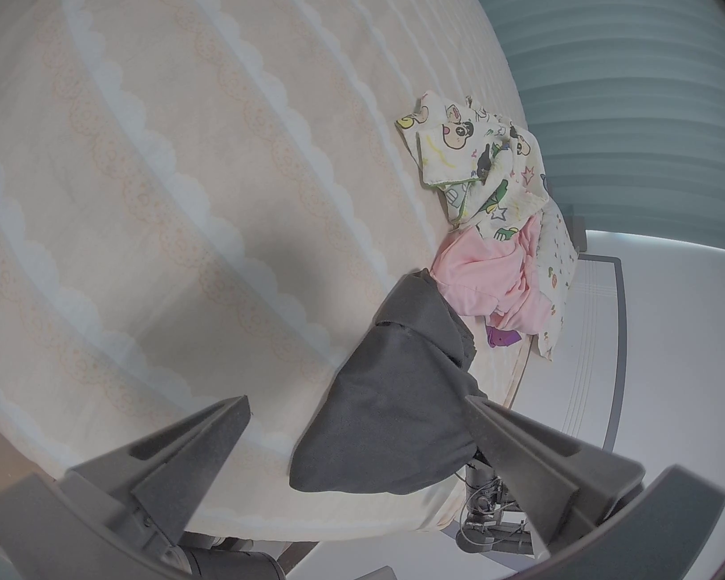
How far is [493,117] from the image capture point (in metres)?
0.270

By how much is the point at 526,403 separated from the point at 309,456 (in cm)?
94.3

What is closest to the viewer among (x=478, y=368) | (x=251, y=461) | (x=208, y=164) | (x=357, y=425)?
(x=208, y=164)

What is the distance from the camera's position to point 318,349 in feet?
0.511

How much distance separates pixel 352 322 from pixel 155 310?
127mm

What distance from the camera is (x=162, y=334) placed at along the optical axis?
0.089m

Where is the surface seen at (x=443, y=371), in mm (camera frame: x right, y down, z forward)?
(78, 78, 211)

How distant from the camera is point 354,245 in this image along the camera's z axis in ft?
0.546

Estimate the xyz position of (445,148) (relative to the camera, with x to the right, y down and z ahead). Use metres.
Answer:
(0.080, -0.134, 0.194)

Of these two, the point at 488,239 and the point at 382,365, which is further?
the point at 488,239

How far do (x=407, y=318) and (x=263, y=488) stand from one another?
17.5 centimetres

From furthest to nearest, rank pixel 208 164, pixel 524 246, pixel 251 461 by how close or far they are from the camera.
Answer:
pixel 524 246 → pixel 251 461 → pixel 208 164

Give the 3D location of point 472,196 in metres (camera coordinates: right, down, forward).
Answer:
(0.120, -0.100, 0.227)

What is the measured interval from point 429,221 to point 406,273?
0.215 feet

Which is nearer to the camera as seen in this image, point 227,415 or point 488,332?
point 227,415

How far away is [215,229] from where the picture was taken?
10.2 cm

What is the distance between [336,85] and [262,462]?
27.7 centimetres

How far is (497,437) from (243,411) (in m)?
0.098

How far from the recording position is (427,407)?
0.210m

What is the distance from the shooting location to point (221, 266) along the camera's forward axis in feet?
0.352

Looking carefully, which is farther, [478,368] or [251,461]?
[478,368]

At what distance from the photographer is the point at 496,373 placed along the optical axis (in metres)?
0.541

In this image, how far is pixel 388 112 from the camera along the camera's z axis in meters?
0.173
